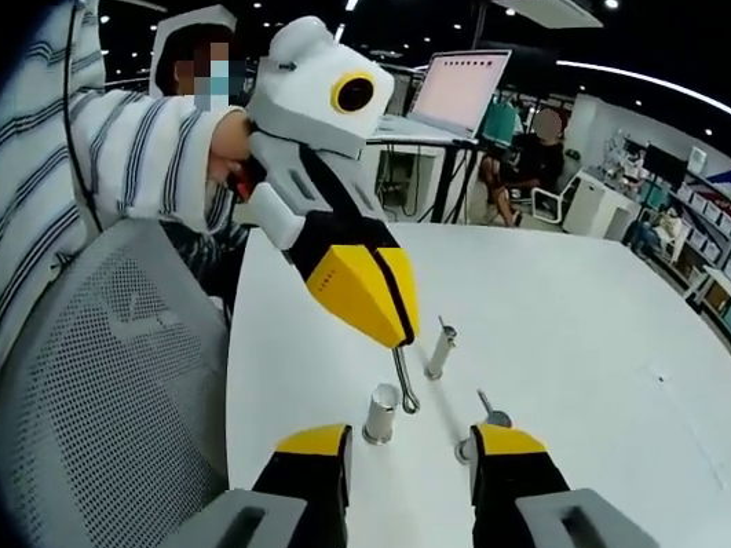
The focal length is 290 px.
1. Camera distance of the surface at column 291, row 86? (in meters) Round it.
0.13 meters.
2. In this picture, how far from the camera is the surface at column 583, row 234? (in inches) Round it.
103 inches.
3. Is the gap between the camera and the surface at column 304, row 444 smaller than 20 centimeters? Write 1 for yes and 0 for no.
1
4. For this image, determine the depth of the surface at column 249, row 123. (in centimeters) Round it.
16 centimeters.
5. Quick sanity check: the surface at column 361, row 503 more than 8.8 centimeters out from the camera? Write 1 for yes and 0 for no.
1
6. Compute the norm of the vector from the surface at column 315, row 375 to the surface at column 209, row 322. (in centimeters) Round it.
13 centimeters.
